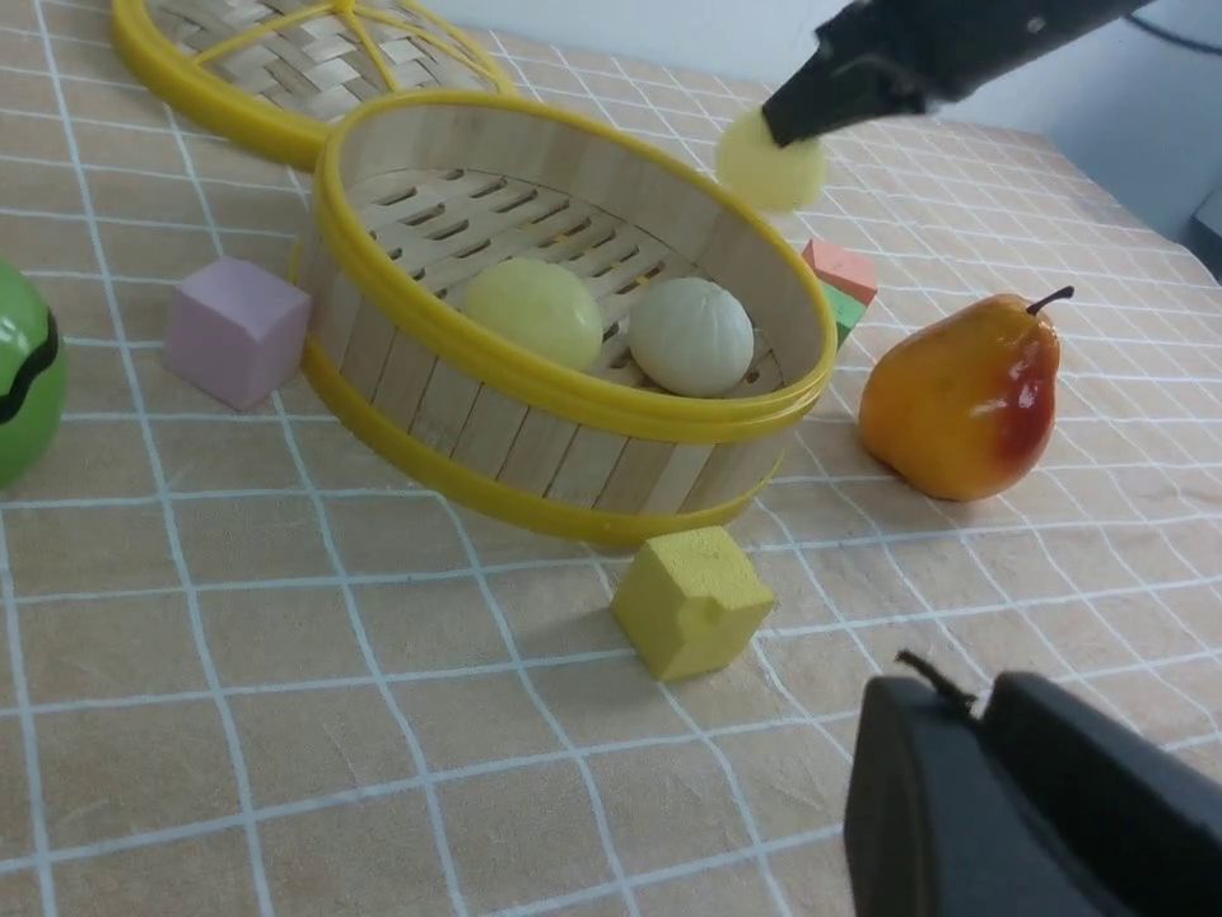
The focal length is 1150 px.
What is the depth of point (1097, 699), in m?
0.449
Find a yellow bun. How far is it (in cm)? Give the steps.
Location: (770, 173)
Endpoints: (721, 141), (822, 190)
Size in the image = sqrt((822 - 721)^2 + (190 - 141)^2) = 112 px
True size: about 5.5 cm
Depth = focal length * true size / size in the image = 1150 * 5.5 / 112 = 56.5 cm
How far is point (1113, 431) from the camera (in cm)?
65.0
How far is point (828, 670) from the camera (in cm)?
40.5
